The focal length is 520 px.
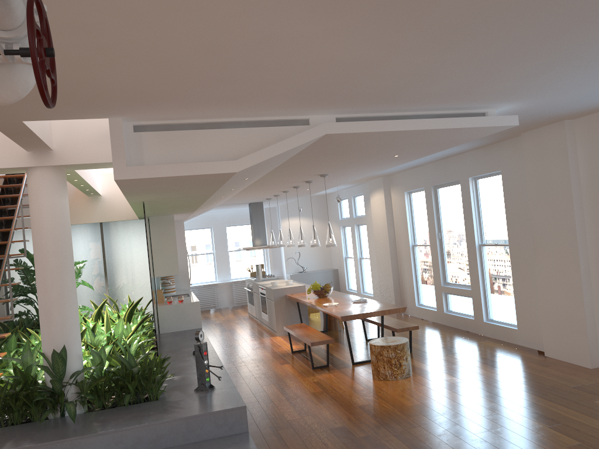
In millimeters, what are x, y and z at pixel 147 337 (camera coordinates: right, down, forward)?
(-1993, 1486, 6810)

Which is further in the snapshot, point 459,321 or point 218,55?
point 459,321

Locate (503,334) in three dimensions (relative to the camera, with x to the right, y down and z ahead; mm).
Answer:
(2826, 1528, 7190)

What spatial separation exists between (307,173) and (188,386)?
10.1 ft

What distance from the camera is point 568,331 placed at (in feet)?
19.2

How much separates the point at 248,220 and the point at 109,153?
9247 mm

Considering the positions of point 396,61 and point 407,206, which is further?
point 407,206

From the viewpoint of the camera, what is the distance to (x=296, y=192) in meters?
9.60

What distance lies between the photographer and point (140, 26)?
2207mm

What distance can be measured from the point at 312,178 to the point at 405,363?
2906 millimetres

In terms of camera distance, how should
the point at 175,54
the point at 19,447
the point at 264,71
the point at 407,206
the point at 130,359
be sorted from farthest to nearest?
the point at 407,206, the point at 130,359, the point at 19,447, the point at 264,71, the point at 175,54

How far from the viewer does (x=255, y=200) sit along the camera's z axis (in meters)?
10.8

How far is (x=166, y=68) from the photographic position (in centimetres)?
275

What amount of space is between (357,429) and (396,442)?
1.45 feet

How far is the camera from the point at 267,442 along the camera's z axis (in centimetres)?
446

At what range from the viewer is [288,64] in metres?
2.88

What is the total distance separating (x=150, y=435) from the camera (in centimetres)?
413

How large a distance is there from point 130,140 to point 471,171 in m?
5.29

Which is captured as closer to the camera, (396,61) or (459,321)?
(396,61)

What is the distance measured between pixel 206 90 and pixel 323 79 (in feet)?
2.40

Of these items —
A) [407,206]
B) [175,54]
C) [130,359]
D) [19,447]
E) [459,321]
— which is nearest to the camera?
[175,54]

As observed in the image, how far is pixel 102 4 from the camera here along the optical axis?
1.98m

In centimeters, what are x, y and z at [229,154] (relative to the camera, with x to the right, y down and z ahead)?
(-55, -54, 402)
